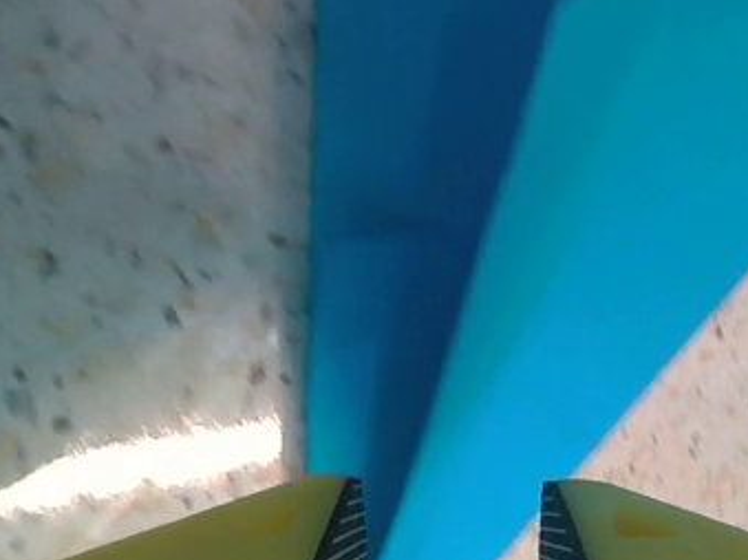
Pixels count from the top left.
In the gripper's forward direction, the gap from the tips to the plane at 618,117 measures 0.069 meters.
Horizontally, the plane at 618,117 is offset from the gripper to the right.
